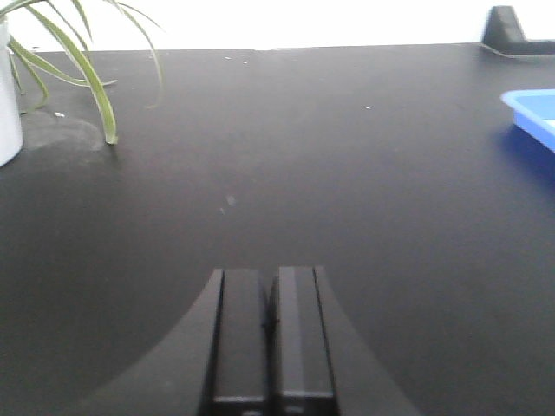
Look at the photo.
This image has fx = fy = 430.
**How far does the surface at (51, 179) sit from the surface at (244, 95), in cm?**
29.7

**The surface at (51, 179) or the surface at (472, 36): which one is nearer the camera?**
surface at (51, 179)

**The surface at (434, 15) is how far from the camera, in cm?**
84.5

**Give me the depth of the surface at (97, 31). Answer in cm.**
79.4

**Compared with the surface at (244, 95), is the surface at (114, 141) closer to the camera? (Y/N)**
Y

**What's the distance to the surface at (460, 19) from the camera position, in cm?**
85.4

